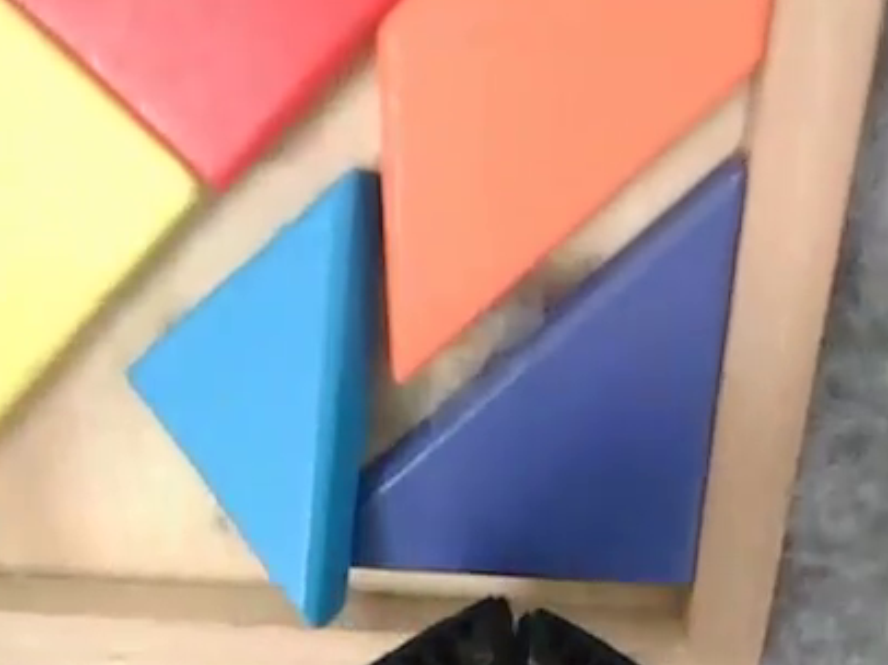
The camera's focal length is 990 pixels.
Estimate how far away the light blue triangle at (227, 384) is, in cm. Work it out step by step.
Real size ≈ 2.7 cm
Edges: (129, 372), (372, 402)
Apparent size = √((372 - 129)² + (402 - 372)²) = 245 px
Distance = focal length · real size / apparent size = 990 · 2.7 / 245 = 10.9 cm
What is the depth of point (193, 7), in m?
0.095
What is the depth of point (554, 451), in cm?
11.8
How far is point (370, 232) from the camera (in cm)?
10.7
